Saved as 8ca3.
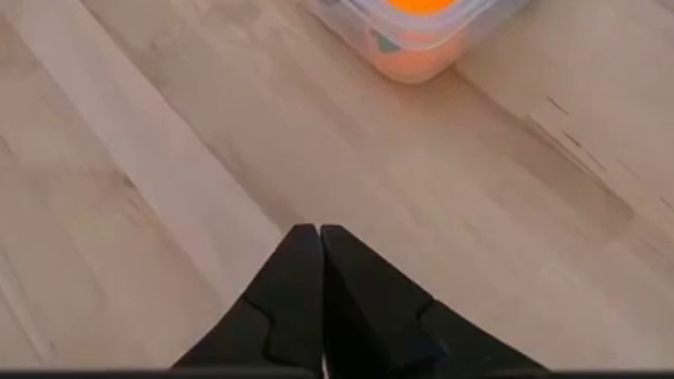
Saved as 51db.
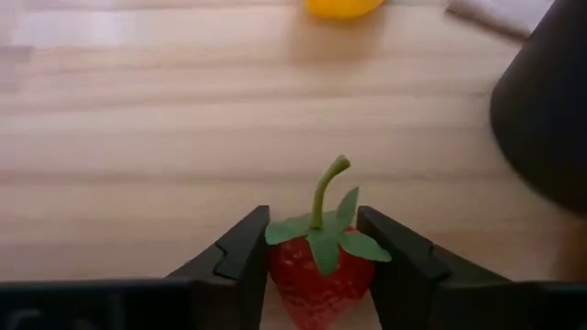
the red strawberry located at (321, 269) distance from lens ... 8.1 centimeters.
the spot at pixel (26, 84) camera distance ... 13.7 centimeters.
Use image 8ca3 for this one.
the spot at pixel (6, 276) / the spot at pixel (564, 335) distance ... 29.4 centimeters.
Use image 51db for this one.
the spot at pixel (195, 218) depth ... 11.5 centimeters.
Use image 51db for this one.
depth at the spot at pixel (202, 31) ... 14.9 centimeters.
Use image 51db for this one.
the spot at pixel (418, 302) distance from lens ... 6.9 centimeters.
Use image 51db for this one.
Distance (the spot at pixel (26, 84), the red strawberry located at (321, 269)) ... 15.8 centimeters.
